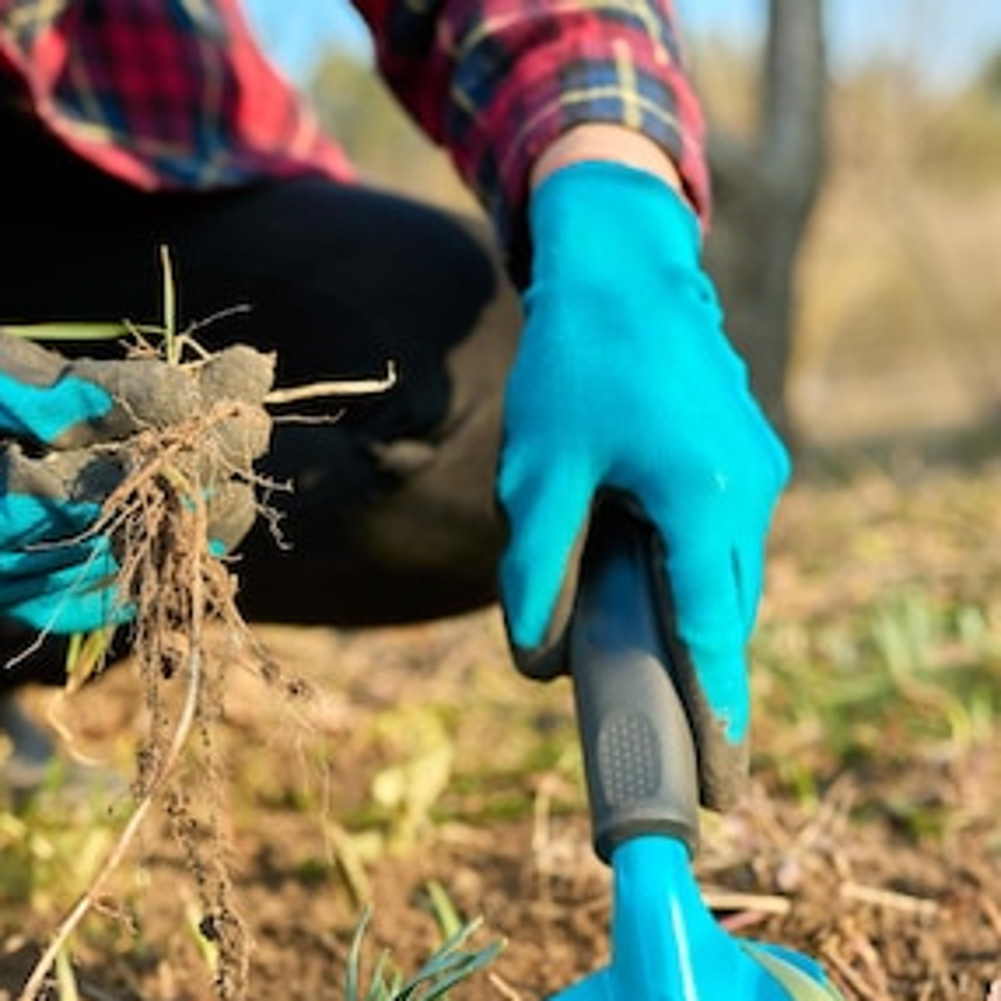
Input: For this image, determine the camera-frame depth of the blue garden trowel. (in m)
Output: ~1.041 m
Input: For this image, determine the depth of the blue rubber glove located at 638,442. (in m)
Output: ~1.073 m
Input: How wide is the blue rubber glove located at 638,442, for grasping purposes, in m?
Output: ~0.099 m
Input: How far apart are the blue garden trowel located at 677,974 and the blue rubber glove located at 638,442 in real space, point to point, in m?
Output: ~0.193 m
